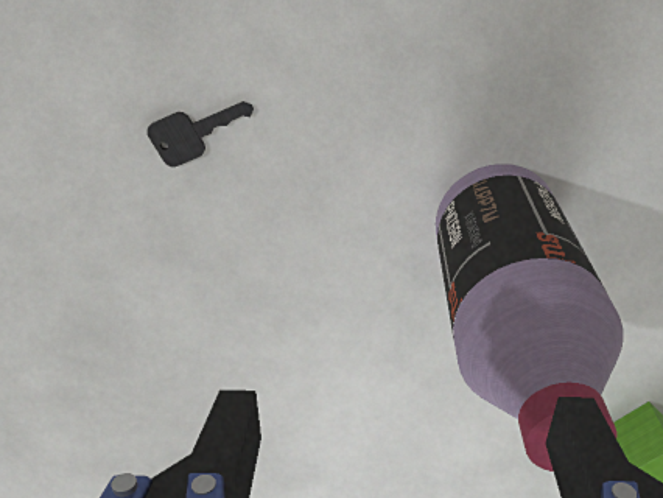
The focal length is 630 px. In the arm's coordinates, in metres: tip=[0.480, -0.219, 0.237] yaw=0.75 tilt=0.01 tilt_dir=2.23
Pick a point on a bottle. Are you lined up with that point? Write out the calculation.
Bottle: at (523, 301)
Going straight down, the gripper lands at: (389, 135)
Error right in the picture ≈ 0.047 m
Error up in the picture ≈ -0.019 m
Picture right, in the arm's axes = (cos(yaw), sin(yaw)) = (cos(0.75), sin(0.75)) = (0.732, 0.682)
Picture up, in the arm's axes = (-sin(yaw), cos(yaw)) = (-0.682, 0.732)
Move = error right × picture right + error up × picture up = 0.047 × (0.732, 0.682) + (-0.019) × (-0.682, 0.732) = (0.047, 0.018) m
Goal = tip + move = (0.480, -0.219) + (0.047, 0.018) = (0.527, -0.201) m
Distance to move = √(0.047² + 0.018²) = 0.050 m
Lined up (within 0.02 m)? 0.050 ≥ 0.02, so no
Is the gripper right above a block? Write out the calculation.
Block: at (657, 447)
Going straight down, the gripper lands at: (389, 135)
Error right in the picture ≈ 0.174 m
Error up in the picture ≈ -0.177 m
Picture right, in the arm's axes = (cos(yaw), sin(yaw)) = (cos(0.75), sin(0.75)) = (0.732, 0.682)
Picture up, in the arm's axes = (-sin(yaw), cos(yaw)) = (-0.682, 0.732)
Move = error right × picture right + error up × picture up = 0.174 × (0.732, 0.682) + (-0.177) × (-0.682, 0.732) = (0.248, -0.011) m
Goal = tip + move = (0.480, -0.219) + (0.248, -0.011) = (0.728, -0.230) m
Distance to move = √(0.248² + (-0.011)²) = 0.248 m
Lined up (within 0.02 m)? 0.248 ≥ 0.02, so no
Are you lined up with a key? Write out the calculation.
Key: at (190, 133)
Going straight down, the gripper lands at: (389, 135)
Error right in the picture ≈ -0.098 m
Error up in the picture ≈ -0.001 m
Picture right, in the arm's axes = (cos(yaw), sin(yaw)) = (cos(0.75), sin(0.75)) = (0.732, 0.682)
Picture up, in the arm's axes = (-sin(yaw), cos(yaw)) = (-0.682, 0.732)
Move = error right × picture right + error up × picture up = -0.098 × (0.732, 0.682) + (-0.001) × (-0.682, 0.732) = (-0.071, -0.068) m
Goal = tip + move = (0.480, -0.219) + (-0.071, -0.068) = (0.409, -0.287) m
Distance to move = √((-0.071)² + (-0.068)²) = 0.098 m
Lined up (within 0.02 m)? 0.098 ≥ 0.02, so no
